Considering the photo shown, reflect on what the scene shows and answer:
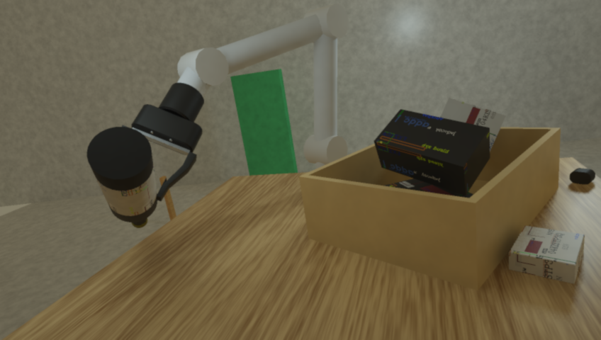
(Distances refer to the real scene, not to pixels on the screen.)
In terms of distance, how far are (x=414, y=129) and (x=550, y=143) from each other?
0.259 meters

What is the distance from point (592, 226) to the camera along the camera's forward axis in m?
0.588

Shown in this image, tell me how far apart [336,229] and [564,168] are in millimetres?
570

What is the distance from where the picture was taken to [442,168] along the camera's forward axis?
1.866 feet

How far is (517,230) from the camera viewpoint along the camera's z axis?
57.9 centimetres

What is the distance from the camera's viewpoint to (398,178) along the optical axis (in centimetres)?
87.1

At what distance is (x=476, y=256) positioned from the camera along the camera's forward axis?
0.469 meters

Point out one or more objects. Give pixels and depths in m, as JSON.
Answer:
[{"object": "plug", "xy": [582, 176], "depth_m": 0.737}, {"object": "bottle", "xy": [125, 173], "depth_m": 0.480}, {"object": "box", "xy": [434, 149], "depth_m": 0.575}]

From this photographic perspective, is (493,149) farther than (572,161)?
No

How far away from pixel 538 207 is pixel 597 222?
0.268 ft

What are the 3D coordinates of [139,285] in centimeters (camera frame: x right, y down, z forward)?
(-26.4, 18.9, 62.3)

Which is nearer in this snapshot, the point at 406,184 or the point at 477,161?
the point at 477,161

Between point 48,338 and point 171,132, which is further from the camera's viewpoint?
point 171,132

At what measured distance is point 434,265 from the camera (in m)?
0.517

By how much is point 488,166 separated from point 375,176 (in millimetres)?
246

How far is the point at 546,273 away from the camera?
0.483 m

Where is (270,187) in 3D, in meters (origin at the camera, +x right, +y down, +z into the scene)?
(-0.081, 0.047, 1.022)

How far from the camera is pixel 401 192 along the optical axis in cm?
51.9
